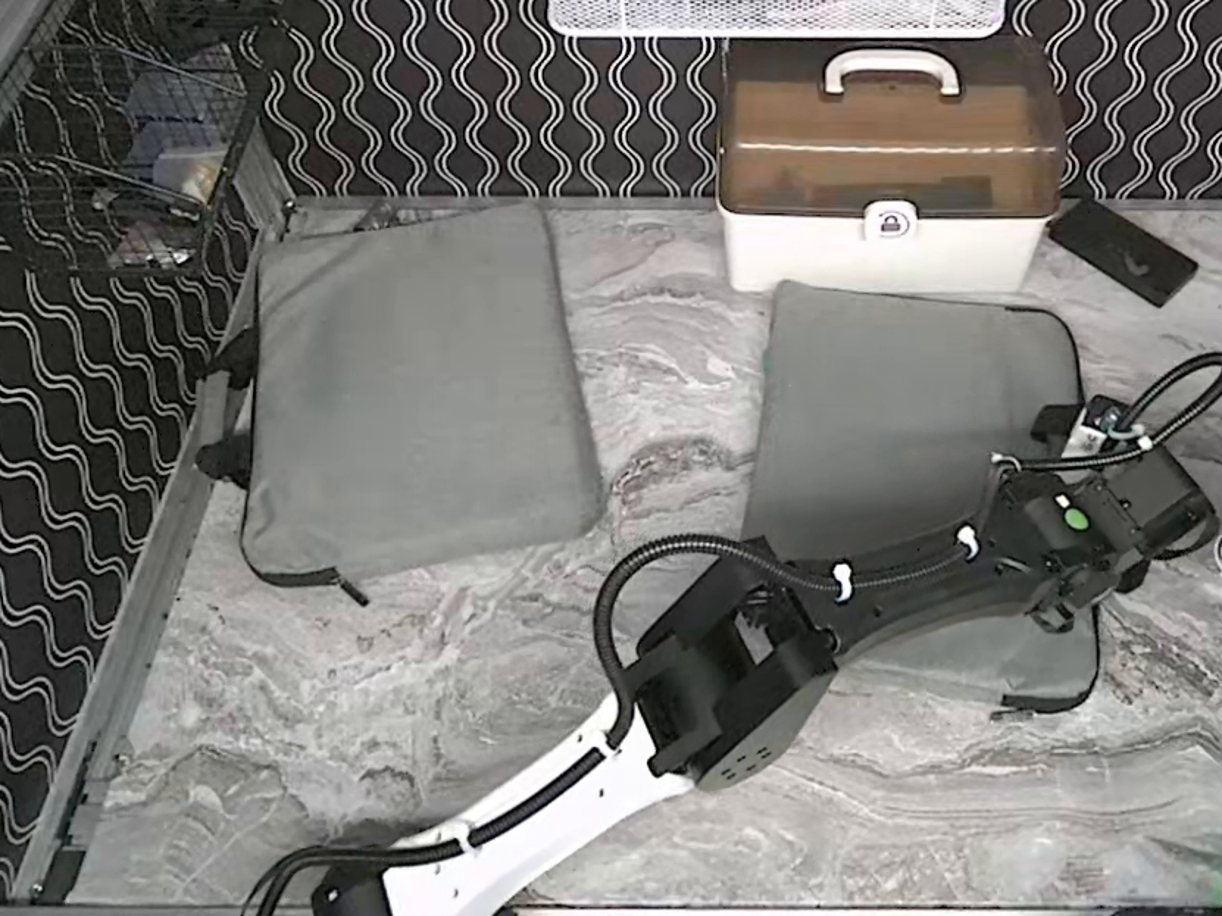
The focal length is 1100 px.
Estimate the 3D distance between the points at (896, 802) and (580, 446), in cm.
40.4
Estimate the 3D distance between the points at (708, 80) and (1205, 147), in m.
0.558
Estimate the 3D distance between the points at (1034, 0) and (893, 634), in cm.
69.8
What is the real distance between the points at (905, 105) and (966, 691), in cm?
52.1
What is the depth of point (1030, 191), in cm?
108.6
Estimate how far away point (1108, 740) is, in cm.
86.6
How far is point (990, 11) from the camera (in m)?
0.931
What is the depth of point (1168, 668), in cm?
90.2
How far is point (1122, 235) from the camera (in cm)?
118.3
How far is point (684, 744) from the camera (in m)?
0.619
